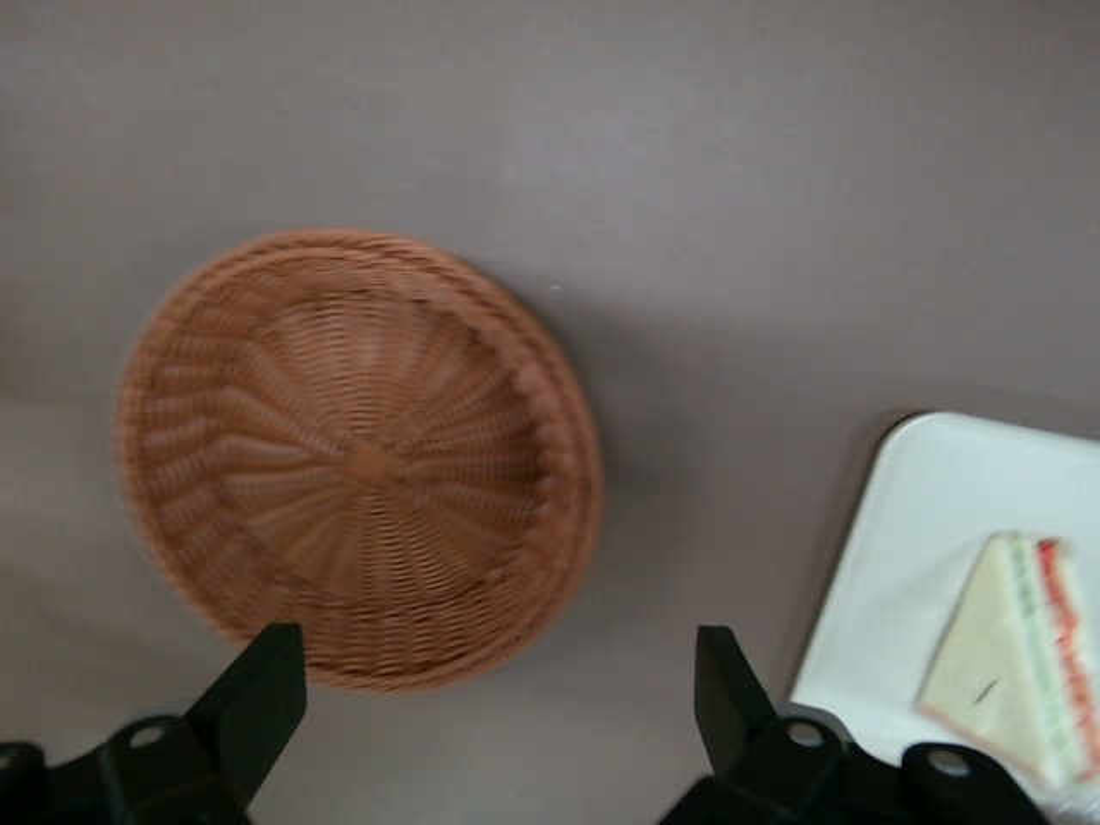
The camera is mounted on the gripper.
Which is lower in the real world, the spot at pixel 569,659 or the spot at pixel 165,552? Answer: The spot at pixel 569,659
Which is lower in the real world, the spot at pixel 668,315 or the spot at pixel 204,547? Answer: The spot at pixel 668,315
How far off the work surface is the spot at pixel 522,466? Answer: About 16 mm
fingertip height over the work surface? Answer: About 276 mm
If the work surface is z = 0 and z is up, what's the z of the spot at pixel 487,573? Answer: About 18 mm
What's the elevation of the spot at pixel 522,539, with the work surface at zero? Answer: About 18 mm
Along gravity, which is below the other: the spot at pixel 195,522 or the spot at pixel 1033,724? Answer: The spot at pixel 195,522
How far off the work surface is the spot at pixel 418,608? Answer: About 18 mm
